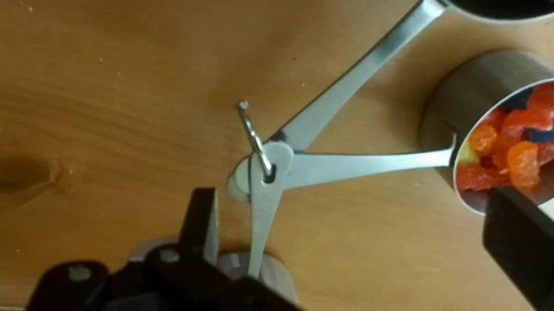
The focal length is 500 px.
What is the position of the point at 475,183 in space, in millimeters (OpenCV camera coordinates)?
(92, 13, 237)

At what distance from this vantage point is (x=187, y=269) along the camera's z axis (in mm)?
108

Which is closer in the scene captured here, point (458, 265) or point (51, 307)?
point (51, 307)

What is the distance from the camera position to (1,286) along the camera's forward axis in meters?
0.235

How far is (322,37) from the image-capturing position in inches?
8.03

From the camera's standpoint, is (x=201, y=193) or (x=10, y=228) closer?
(x=201, y=193)

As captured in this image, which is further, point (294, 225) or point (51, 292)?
point (294, 225)

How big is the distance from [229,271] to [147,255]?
0.146m

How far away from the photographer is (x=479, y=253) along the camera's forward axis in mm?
305

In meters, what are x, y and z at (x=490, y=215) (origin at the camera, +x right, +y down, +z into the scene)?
(0.067, 0.019, 0.161)

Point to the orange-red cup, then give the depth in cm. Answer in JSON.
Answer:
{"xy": [444, 96], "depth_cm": 22.4}

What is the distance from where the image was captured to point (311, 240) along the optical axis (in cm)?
26.6

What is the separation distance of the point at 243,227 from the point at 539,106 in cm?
14.4

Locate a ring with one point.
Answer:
[268, 164]

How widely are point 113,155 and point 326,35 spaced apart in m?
0.102

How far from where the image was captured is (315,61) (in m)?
0.210

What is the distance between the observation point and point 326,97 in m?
0.184

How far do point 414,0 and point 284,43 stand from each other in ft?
0.184

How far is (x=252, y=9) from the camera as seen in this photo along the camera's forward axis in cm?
19.1
